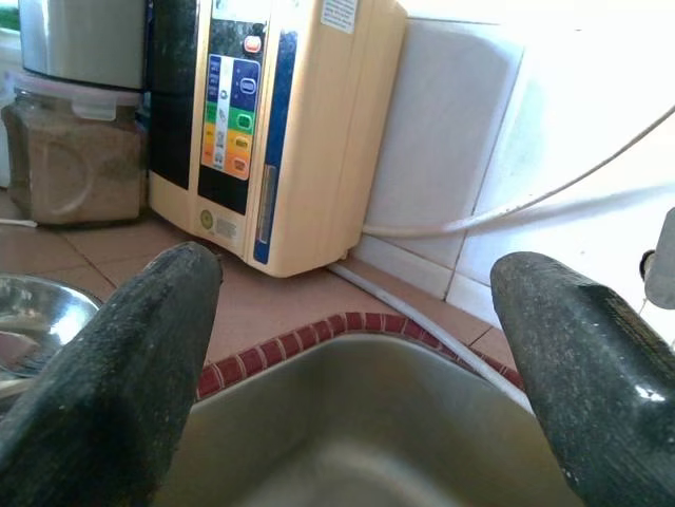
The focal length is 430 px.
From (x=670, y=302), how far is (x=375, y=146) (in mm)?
290

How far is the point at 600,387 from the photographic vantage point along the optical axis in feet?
0.209

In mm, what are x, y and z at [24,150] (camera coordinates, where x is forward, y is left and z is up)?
(404, 302, 92)

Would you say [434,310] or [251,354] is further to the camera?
[434,310]

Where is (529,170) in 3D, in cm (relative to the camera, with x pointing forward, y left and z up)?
(38.8, -17.6, 7.0)

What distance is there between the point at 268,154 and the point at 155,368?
1.023 ft

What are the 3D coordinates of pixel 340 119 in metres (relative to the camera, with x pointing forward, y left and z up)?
(0.375, -0.001, 0.112)

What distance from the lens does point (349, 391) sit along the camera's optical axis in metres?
0.389

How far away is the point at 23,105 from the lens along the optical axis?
0.403 meters

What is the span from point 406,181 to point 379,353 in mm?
193

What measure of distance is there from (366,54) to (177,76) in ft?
0.622

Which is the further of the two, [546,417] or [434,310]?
[434,310]

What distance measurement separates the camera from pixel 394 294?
1.484ft

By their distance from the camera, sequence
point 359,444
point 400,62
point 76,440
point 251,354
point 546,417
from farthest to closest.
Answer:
point 400,62, point 359,444, point 251,354, point 546,417, point 76,440

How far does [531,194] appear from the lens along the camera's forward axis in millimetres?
376

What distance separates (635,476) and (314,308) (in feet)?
1.117

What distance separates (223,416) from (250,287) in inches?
5.30

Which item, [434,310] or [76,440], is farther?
[434,310]

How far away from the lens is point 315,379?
0.368 metres

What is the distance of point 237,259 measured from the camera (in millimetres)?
453

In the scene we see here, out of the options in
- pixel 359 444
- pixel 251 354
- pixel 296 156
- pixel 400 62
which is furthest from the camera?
pixel 400 62

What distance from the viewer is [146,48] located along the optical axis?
454mm

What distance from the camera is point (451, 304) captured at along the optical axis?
0.454m
